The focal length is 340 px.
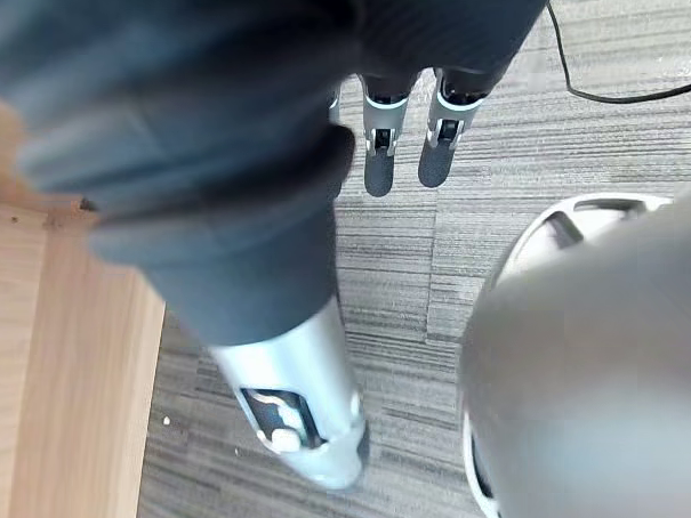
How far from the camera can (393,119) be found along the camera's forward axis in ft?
0.48

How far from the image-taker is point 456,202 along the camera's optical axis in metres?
0.60

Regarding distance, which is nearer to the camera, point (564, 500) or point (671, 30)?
point (564, 500)

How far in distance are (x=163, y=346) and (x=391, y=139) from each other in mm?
800

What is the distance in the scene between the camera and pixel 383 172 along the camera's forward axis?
192mm

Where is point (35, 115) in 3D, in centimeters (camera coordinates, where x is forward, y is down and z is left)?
(4.9, -2.1, 4.4)

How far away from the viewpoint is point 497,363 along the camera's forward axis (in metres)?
0.07

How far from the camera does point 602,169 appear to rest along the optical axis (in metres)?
0.54

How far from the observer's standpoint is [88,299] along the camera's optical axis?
79.1cm

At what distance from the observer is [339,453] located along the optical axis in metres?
0.07

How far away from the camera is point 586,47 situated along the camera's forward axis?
56.7 centimetres

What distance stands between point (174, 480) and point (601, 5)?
46.33 inches

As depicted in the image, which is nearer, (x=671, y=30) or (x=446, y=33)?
(x=446, y=33)

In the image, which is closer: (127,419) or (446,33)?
(446,33)

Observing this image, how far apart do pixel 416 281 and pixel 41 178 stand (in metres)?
0.58

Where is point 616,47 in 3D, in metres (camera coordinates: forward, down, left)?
(0.554, -0.327, -0.418)

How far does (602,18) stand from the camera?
56.1cm

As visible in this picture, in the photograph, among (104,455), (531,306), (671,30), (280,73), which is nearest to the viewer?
(280,73)

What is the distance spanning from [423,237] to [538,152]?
0.22 metres

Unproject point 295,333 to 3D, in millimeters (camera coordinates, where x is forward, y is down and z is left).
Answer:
(68, 15, 10)

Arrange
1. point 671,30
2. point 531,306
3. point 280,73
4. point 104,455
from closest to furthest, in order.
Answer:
1. point 280,73
2. point 531,306
3. point 671,30
4. point 104,455
